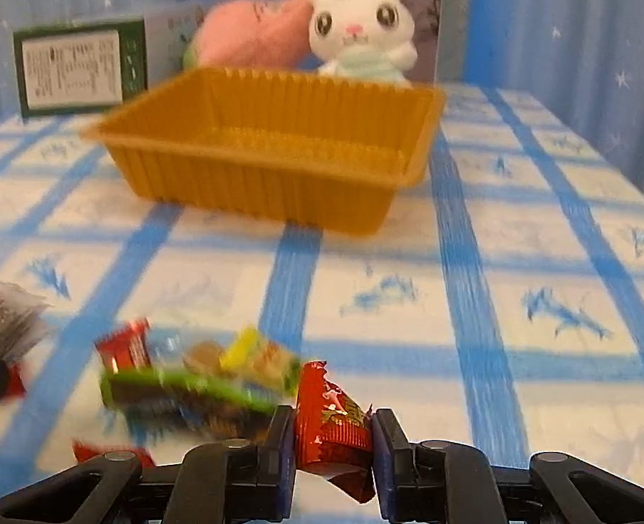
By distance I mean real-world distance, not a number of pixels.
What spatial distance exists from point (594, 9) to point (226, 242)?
698mm

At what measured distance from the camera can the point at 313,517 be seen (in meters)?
0.204

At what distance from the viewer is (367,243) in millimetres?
390

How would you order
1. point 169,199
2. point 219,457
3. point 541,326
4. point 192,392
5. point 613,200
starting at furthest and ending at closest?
1. point 613,200
2. point 169,199
3. point 541,326
4. point 192,392
5. point 219,457

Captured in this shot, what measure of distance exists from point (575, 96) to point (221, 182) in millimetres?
668

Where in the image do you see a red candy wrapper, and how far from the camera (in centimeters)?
(335,428), 12.4 centimeters

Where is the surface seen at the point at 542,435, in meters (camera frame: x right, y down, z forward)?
(0.110, 0.085, 0.239)

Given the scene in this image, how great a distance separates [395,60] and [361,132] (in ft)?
0.395

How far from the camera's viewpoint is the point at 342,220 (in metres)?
0.387

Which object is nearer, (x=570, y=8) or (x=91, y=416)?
(x=91, y=416)

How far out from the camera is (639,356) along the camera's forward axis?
286 mm

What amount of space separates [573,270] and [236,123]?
1.215 ft

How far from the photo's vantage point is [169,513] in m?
0.068

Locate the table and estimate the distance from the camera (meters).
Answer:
[240,276], 0.351 meters

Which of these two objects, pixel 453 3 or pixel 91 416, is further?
pixel 453 3

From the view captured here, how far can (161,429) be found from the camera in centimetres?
24.0

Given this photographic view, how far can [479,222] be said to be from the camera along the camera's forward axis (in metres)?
0.422

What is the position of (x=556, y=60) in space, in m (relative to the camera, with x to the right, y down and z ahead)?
(0.386, -0.339, 0.781)

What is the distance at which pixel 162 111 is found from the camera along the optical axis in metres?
0.486
